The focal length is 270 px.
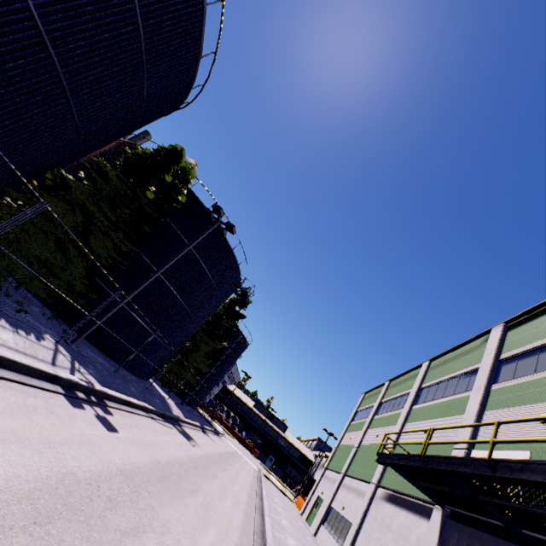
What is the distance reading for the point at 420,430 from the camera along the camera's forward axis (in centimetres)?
972

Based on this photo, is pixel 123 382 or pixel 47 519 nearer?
pixel 47 519

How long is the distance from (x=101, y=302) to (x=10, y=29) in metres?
14.2

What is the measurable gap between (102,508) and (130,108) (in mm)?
13593

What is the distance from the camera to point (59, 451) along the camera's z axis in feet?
16.6

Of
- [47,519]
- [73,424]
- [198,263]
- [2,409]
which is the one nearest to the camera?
[47,519]

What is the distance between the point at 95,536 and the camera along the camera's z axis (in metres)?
3.96

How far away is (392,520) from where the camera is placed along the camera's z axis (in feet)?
46.3

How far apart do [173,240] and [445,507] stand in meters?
20.9

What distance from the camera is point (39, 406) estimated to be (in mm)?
5902

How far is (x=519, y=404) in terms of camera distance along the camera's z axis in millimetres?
11055

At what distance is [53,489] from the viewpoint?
4105 mm

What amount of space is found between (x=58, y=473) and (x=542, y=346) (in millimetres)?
17048

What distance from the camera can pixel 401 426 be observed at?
766 inches

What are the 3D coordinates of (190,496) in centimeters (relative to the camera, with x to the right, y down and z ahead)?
(-255, 691, 845)

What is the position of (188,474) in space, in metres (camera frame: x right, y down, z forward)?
(-3.16, 7.59, 10.27)

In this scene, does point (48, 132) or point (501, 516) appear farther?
point (48, 132)

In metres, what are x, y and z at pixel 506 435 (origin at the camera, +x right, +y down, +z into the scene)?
(9.15, 6.37, 10.70)

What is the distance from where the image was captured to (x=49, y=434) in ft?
17.3

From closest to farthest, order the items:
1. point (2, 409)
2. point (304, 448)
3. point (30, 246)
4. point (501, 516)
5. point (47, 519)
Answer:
1. point (47, 519)
2. point (2, 409)
3. point (501, 516)
4. point (30, 246)
5. point (304, 448)

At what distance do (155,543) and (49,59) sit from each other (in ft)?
40.4

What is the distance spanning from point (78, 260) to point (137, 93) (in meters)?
8.52

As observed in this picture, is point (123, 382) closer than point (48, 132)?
No
